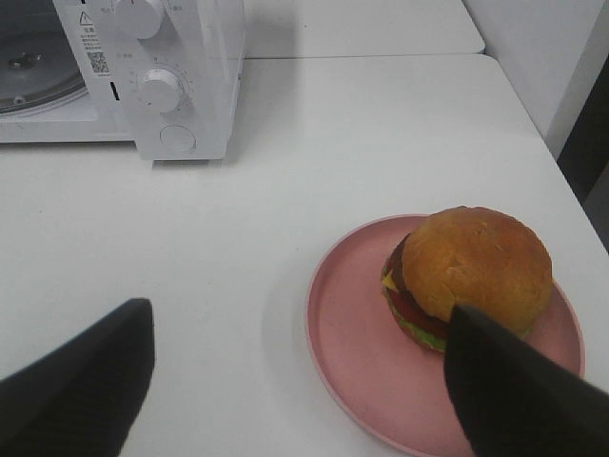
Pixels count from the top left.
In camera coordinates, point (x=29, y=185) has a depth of 51.5 centimeters.
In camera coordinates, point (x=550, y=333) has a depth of 36.3 centimeters.
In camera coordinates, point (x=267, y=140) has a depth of 56.0 centimeters.
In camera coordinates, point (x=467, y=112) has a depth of 58.8 centimeters.
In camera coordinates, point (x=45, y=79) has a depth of 55.6 centimeters.
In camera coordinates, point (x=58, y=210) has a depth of 48.7 centimeters.
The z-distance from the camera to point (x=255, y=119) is 58.9 centimeters.
